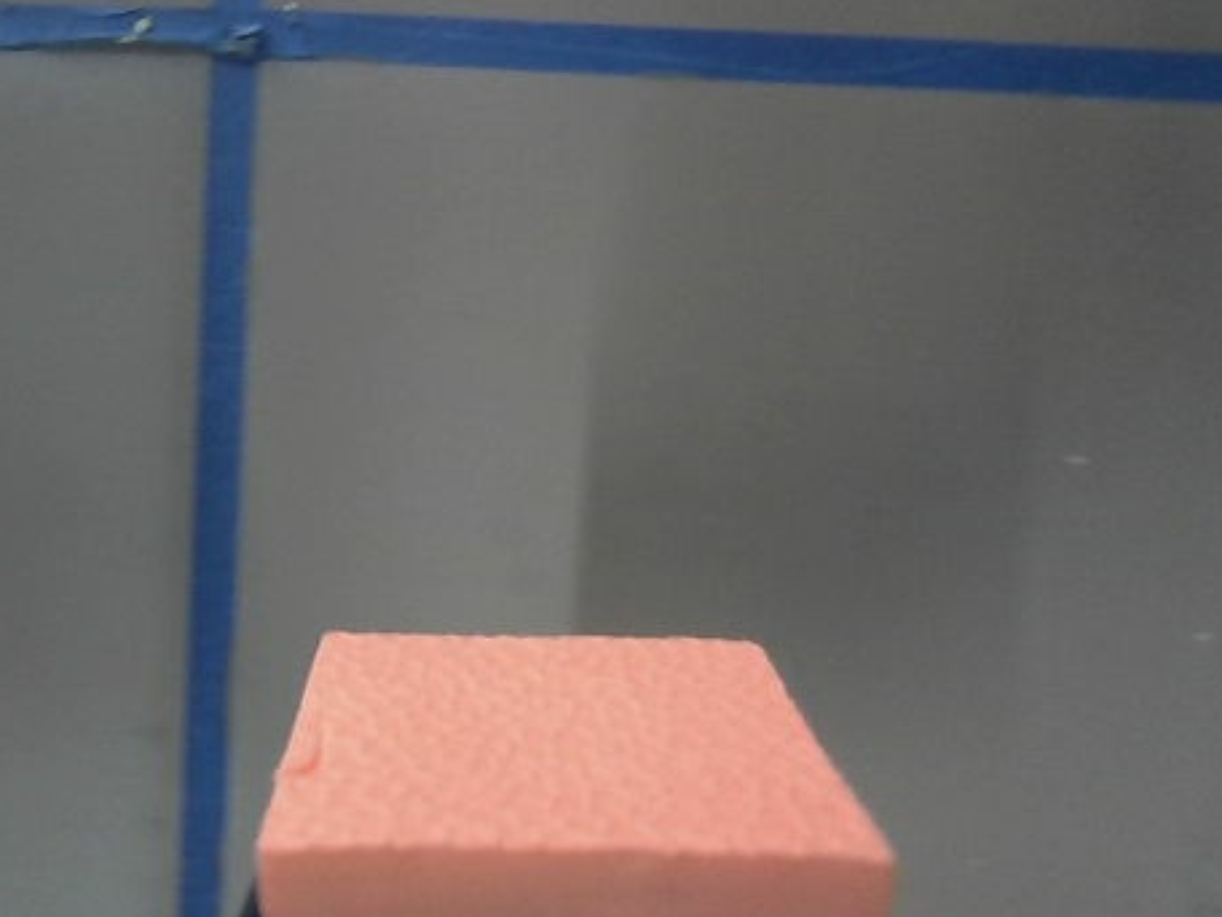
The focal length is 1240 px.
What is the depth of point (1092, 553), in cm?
25.3
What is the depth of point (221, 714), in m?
0.261
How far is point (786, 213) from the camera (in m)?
0.251
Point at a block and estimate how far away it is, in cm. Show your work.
Location: (564, 862)
Edge pixels: (258, 862), (891, 862)
Size in the image = 891 - 258 = 633 px
Real size ≈ 5.8 cm
Depth = focal length × real size / size in the image = 1240 × 5.8 / 633 = 11.4 cm
